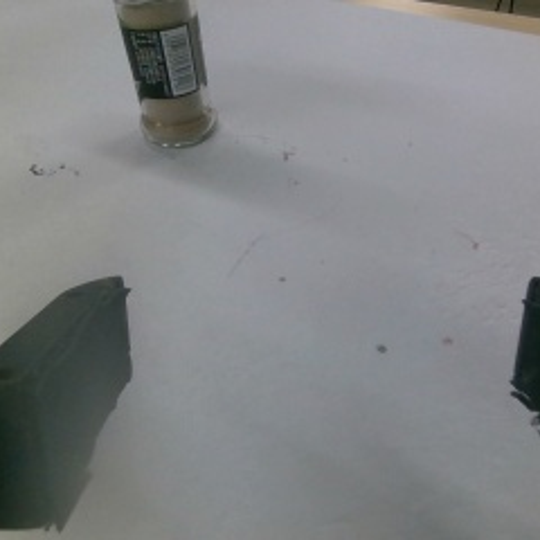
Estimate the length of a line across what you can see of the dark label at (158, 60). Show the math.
Actual size ≈ 3.3 cm
Edge pixels: (132, 65), (201, 54)
Size in pixels = √((201 − 132)² + (65 − 54)²) = 70 px
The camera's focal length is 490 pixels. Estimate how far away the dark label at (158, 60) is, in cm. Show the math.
Distance from the camera = focal length × actual size / size in pixels = 490 × 3.3 / 70 = 23.1 cm
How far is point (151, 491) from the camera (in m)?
0.131
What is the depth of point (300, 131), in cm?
26.3
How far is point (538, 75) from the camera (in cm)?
29.5
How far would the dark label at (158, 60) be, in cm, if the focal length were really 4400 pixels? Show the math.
Distance from the camera = focal length × actual size / size in pixels = 4400 × 3.3 / 70 = 207.4 cm
